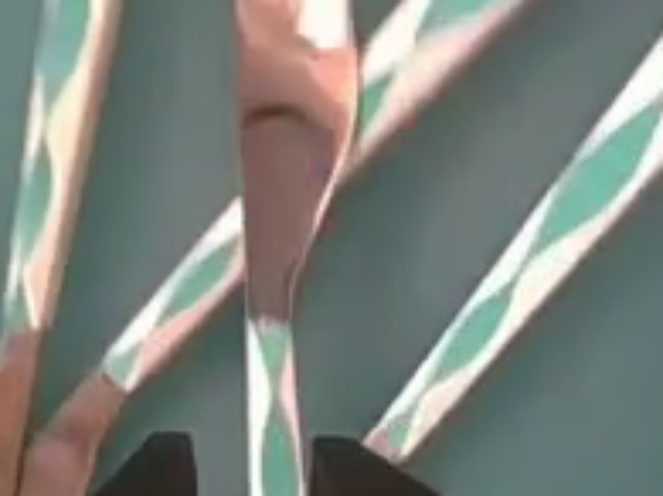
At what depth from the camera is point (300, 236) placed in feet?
0.558

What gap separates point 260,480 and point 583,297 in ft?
0.184

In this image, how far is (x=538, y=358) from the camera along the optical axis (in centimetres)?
17.3

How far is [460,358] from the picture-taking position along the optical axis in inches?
6.76

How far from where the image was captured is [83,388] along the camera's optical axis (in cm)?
17.3

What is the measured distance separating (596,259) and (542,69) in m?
0.030

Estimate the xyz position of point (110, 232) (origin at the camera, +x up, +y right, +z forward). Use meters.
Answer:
(0.003, -0.037, 0.180)

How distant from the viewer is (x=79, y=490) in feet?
0.565

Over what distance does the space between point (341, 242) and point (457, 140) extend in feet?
0.077

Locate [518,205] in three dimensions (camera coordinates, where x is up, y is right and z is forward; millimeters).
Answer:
(6, 28, 175)

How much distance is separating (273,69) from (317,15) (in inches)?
0.40

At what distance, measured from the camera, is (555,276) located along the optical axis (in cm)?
16.8

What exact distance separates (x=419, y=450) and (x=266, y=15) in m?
0.070

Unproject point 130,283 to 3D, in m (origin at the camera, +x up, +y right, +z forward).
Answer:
(-0.006, -0.033, 0.178)

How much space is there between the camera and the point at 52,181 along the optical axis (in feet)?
0.580

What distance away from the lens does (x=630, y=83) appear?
0.172 meters

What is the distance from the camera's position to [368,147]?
0.173m

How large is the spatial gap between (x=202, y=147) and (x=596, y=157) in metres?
0.060
